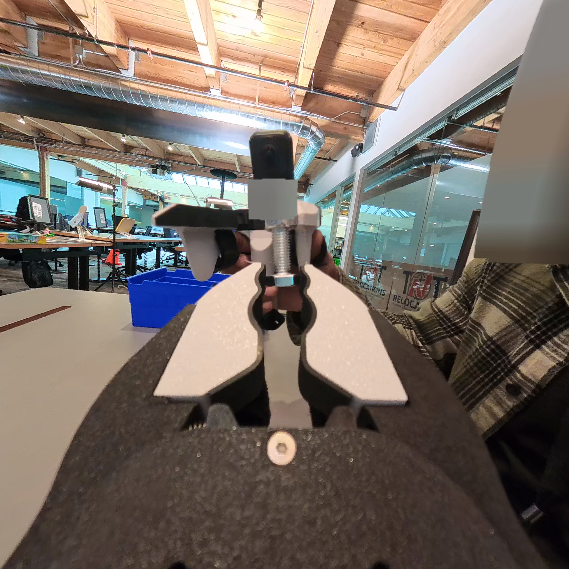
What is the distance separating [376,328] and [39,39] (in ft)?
18.495

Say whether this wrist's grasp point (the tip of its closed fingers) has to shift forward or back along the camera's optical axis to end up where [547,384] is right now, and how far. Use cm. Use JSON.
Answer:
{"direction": "forward", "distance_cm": 7.7}

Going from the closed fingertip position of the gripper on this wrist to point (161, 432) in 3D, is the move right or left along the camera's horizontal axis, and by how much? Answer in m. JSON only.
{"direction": "left", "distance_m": 0.027}

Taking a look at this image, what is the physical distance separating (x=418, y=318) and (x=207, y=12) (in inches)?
149.58

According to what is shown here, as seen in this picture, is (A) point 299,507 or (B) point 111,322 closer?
(A) point 299,507

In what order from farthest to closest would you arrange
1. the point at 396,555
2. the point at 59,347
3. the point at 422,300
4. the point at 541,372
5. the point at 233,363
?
the point at 422,300 > the point at 59,347 > the point at 541,372 > the point at 233,363 > the point at 396,555

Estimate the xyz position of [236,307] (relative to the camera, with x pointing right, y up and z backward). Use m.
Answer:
(-0.019, -0.009, -0.093)

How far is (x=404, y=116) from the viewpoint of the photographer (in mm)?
2902

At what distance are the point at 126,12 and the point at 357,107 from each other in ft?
10.451

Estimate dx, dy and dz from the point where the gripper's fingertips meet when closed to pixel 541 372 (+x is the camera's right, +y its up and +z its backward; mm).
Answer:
(246, -93, -84)

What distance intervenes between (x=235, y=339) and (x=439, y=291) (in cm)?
293.4

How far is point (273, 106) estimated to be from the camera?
3754 mm

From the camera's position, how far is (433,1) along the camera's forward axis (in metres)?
2.266

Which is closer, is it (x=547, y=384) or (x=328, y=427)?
(x=328, y=427)

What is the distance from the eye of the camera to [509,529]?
4.3 cm

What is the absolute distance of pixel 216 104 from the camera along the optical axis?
3318 millimetres

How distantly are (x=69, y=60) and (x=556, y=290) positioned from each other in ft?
18.109

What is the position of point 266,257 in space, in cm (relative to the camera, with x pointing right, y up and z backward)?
(-1.7, 2.5, -21.9)

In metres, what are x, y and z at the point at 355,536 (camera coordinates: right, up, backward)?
(0.012, -0.041, -0.039)

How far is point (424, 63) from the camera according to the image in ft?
8.327

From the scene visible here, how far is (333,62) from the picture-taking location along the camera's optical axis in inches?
120.92

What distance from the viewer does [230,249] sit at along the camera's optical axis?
0.227 metres

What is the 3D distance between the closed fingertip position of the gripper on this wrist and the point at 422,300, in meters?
3.047

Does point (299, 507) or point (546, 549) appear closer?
point (299, 507)

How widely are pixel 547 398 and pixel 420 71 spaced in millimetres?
3691

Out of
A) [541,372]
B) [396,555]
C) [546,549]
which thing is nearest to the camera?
[396,555]

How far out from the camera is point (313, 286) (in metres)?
0.107
